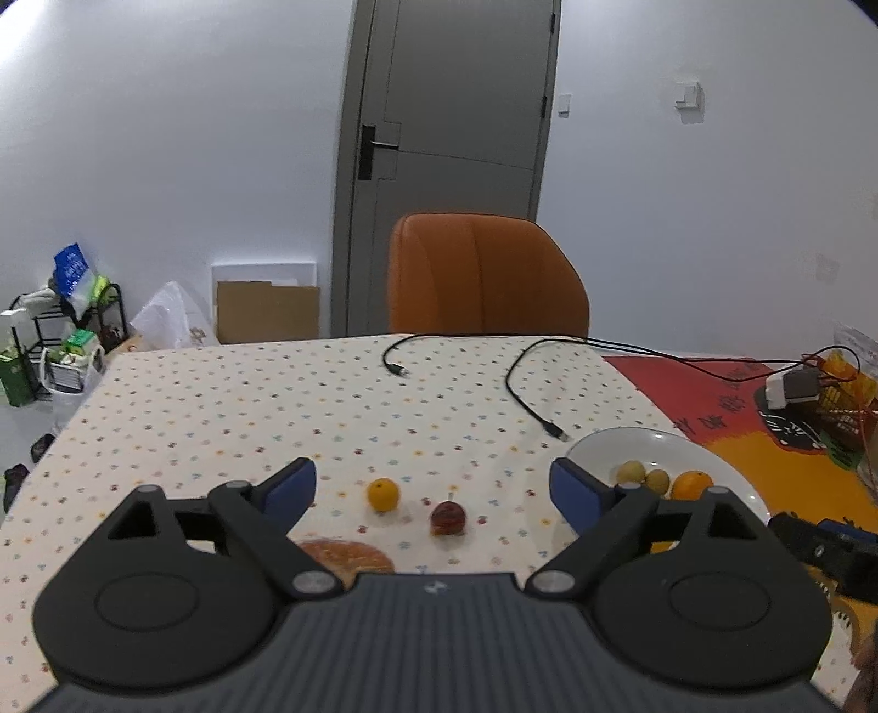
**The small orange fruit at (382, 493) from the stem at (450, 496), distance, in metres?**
0.057 metres

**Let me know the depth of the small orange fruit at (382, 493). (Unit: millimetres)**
288 millimetres

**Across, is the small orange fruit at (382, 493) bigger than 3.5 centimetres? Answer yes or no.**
no

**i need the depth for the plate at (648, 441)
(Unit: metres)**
0.351 metres

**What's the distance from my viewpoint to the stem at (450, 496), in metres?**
0.312 metres

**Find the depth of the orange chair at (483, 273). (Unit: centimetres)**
76.5 centimetres

